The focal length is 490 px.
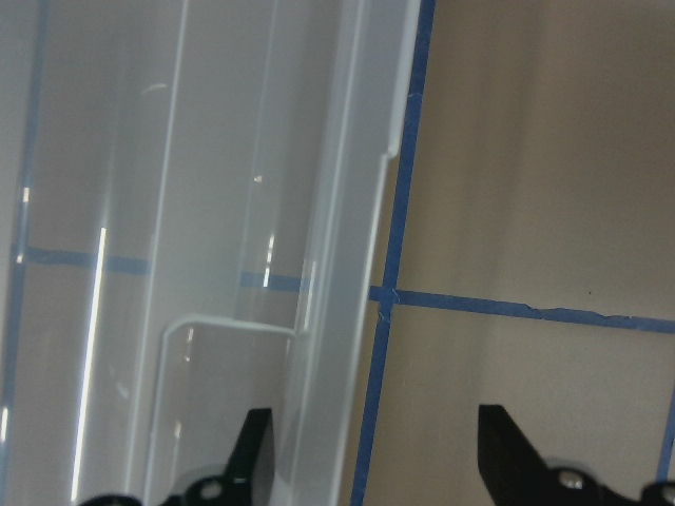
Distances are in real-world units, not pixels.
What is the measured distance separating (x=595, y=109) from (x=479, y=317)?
0.168 m

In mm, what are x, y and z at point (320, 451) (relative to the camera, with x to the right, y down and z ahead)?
(-9, 92, 227)

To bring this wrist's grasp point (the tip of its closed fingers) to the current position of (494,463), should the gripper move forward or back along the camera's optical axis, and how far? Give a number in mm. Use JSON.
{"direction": "back", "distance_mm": 23}

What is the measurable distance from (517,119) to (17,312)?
1.147 ft

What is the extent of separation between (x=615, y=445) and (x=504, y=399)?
3.92 inches

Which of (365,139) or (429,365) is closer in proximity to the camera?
(365,139)

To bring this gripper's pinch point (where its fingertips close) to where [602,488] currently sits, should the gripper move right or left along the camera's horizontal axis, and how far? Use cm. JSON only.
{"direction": "right", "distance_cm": 4.4}

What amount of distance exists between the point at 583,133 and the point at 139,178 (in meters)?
0.301

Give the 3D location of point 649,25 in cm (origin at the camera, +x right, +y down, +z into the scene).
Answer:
(21.8, -16.0, 34.3)

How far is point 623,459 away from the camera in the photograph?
372mm

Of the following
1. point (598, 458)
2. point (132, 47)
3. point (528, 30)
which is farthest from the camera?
point (598, 458)

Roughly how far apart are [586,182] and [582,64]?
0.082m

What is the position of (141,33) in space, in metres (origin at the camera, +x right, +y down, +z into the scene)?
(-0.121, -0.135, 0.300)

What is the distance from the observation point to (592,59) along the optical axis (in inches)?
13.37

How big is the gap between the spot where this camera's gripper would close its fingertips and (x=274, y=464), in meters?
0.034

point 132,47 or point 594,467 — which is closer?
point 132,47

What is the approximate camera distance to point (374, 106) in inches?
11.84

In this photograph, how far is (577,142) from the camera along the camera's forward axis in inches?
13.53

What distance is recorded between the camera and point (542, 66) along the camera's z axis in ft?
1.100

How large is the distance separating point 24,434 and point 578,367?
0.382m

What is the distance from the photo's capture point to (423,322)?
34.2cm

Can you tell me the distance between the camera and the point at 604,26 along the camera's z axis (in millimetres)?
338

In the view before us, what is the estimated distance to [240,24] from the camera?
12.11 inches

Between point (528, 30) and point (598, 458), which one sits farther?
point (598, 458)

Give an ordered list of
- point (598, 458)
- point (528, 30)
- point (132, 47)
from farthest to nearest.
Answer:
point (598, 458) > point (528, 30) > point (132, 47)

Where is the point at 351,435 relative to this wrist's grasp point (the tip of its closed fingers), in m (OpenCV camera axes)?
(-0.003, 0.070, 0.182)

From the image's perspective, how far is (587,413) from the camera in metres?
0.365
